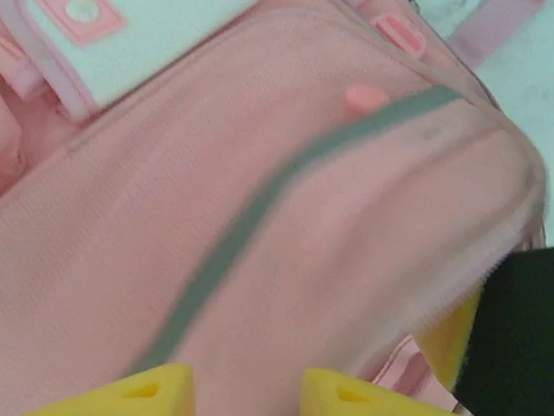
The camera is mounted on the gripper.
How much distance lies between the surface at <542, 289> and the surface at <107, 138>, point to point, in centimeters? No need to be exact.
15
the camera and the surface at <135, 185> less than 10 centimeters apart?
no
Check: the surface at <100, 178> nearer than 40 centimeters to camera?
yes
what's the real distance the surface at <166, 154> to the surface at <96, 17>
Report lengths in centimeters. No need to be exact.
6
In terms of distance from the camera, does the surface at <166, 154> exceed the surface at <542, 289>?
yes
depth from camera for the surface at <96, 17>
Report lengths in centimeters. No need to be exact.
20
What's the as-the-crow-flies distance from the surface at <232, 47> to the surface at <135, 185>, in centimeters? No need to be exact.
7
